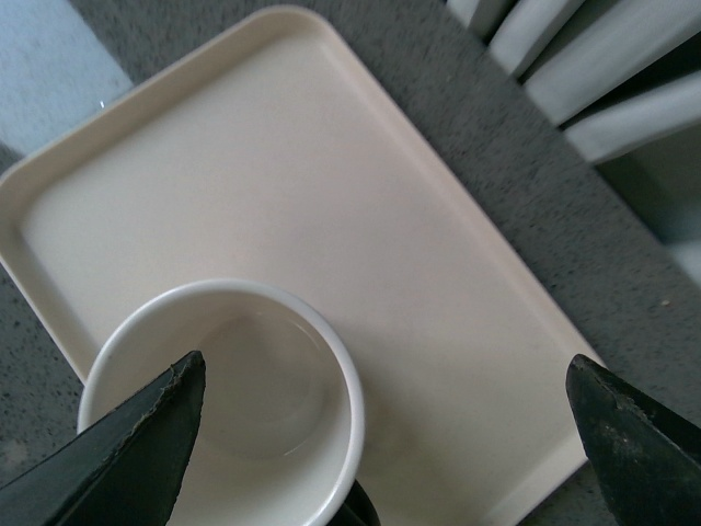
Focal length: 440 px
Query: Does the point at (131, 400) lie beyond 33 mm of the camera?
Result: Yes
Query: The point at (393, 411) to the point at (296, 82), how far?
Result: Estimated: 190 mm.
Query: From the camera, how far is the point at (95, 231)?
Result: Estimated at 230 mm.
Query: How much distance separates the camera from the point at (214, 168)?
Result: Approximately 239 mm.
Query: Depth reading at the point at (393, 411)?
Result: I'd say 227 mm.
